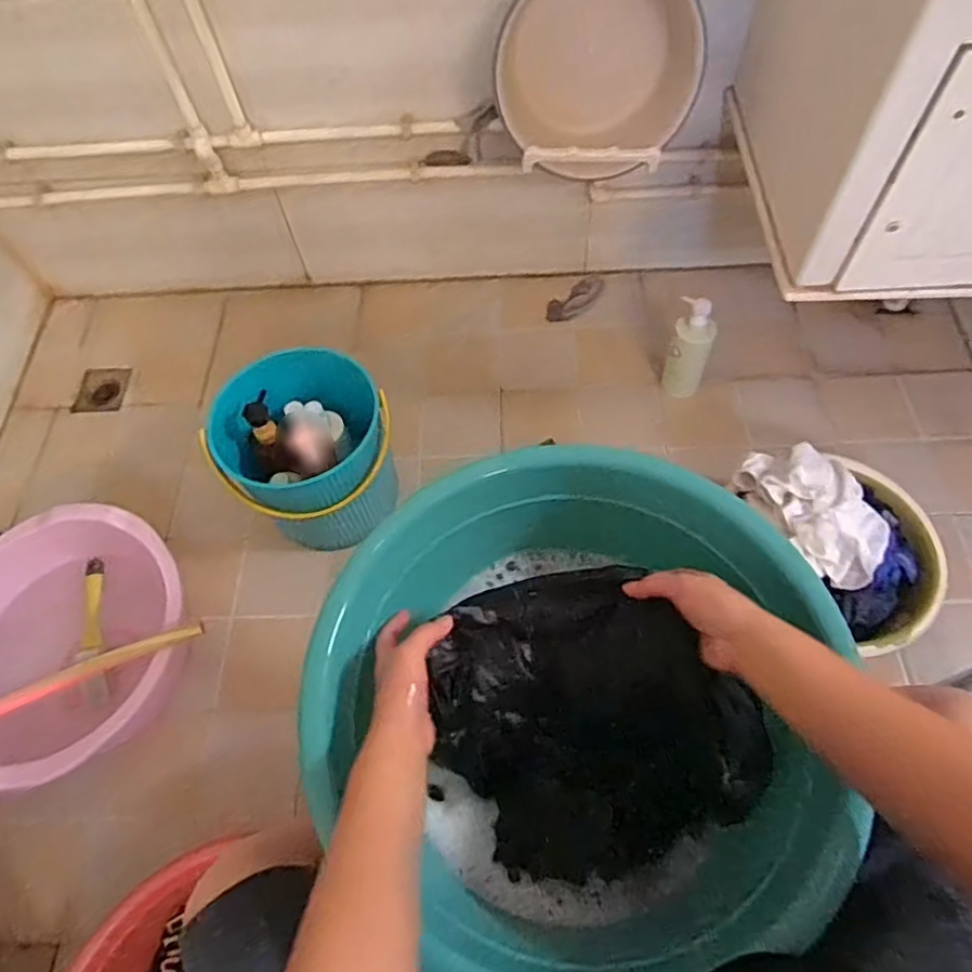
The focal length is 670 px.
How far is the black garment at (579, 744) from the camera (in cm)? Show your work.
Edge pixels: (431, 755), (773, 755)
True span ~ 29.6 cm
Apparent span = 773 - 431 = 342 px
Distance = focal length * true span / apparent span = 670 * 29.6 / 342 = 58.0 cm
